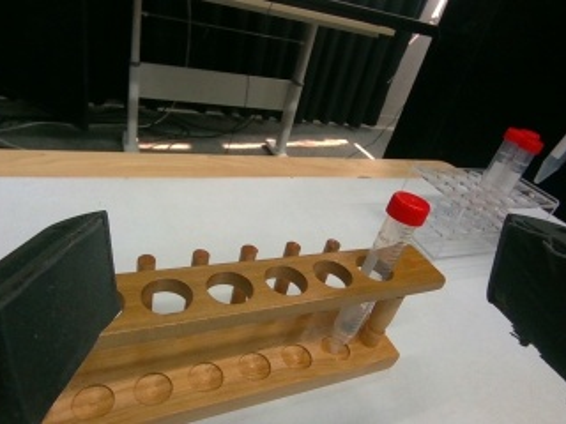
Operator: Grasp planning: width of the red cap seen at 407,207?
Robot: 0.019 meters
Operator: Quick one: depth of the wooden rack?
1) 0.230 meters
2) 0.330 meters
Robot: 1
